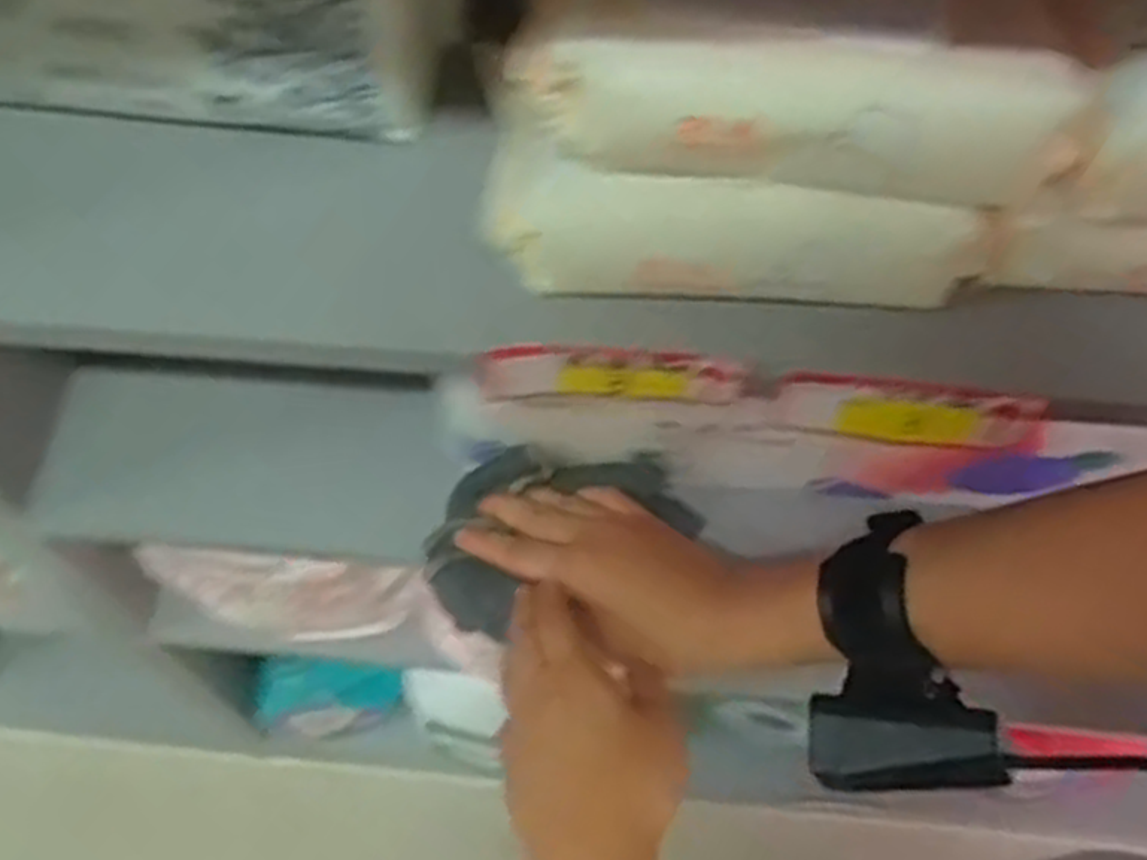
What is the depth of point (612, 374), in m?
0.402
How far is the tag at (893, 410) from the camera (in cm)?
40.2
